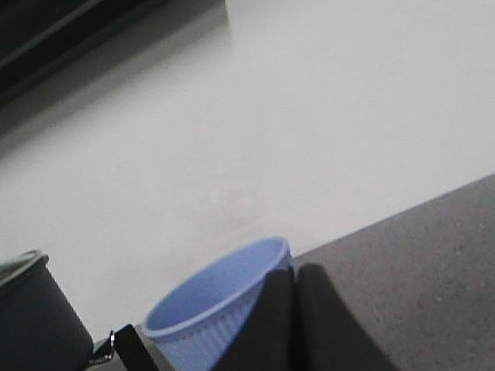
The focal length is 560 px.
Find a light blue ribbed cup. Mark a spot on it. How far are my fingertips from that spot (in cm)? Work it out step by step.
Where the fingertips would meet: pixel (301, 308), depth: about 11.7 cm
Light blue ribbed cup: pixel (196, 322), depth: about 24.4 cm
Ahead = object depth - fingertip depth = 24.4 - 11.7 = 12.7 cm
Right of the fingertips: about -4.5 cm
Down from the fingertips: about 4.0 cm
Total distance = sqrt(ahead^2 + right^2 + down^2) = sqrt(12.7^2 + (-4.5)^2 + 4.0^2) = 14.1 cm
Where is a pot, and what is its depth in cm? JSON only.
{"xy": [10, 345], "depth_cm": 35.8}
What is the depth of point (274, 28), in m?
0.558
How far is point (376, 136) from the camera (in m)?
0.563
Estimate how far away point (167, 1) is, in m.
0.560
